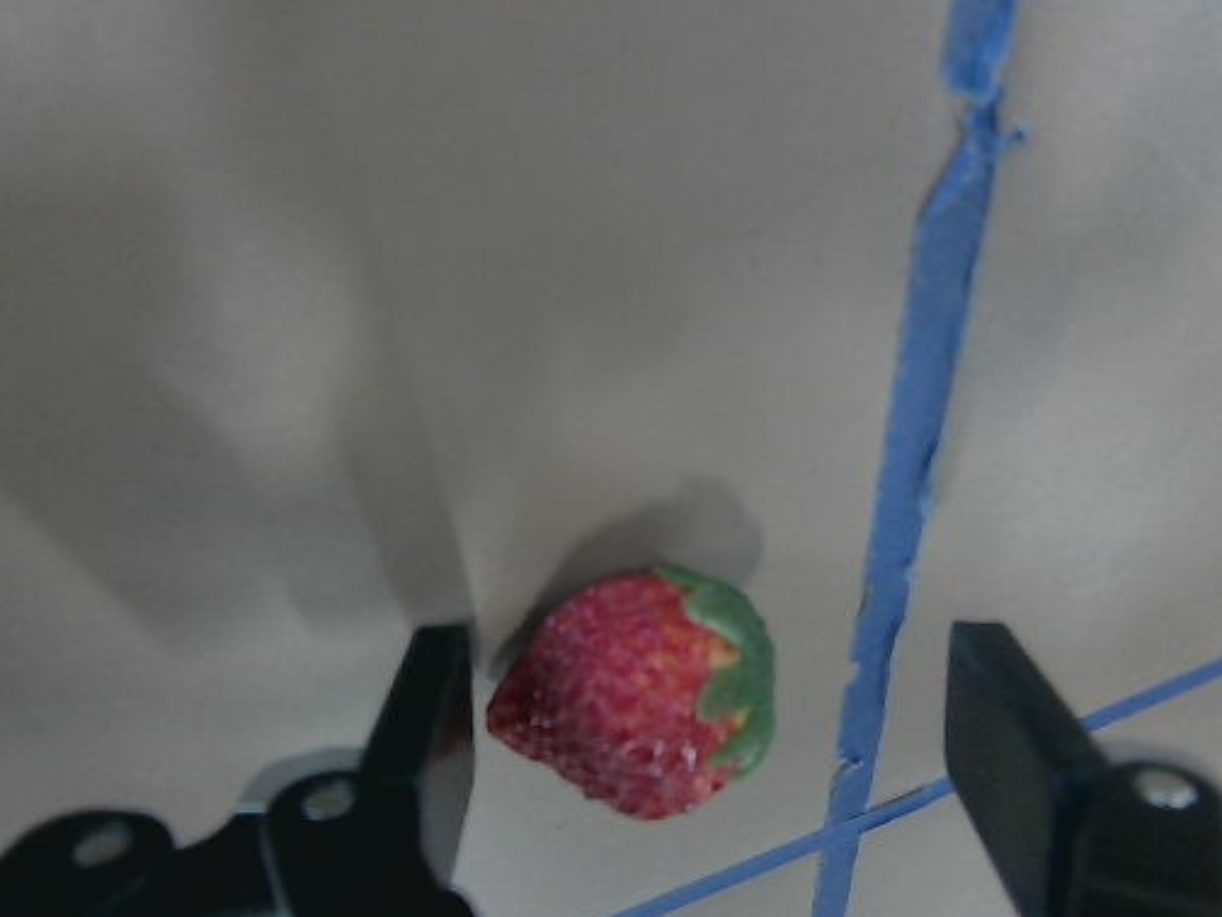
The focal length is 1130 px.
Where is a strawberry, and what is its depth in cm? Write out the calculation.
Pixel: (641, 687)
Endpoints: (548, 619), (759, 756)
Apparent size = √((759 − 548)² + (756 − 619)²) = 252 px
Actual size ≈ 3.2 cm
Distance = focal length × actual size / apparent size = 1130 × 3.2 / 252 = 14.3 cm
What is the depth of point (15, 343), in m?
0.10
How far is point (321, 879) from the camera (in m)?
0.09
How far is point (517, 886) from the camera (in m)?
0.20
